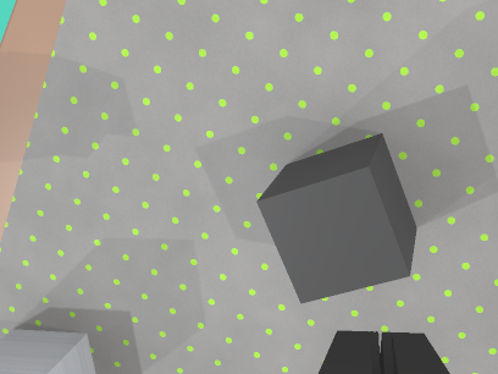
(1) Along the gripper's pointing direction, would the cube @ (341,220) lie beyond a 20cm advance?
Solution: No.
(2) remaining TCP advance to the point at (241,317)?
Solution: 12.7cm.
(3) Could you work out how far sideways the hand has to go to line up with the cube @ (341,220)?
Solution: 0.8cm left.
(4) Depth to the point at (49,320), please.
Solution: 33.3cm.
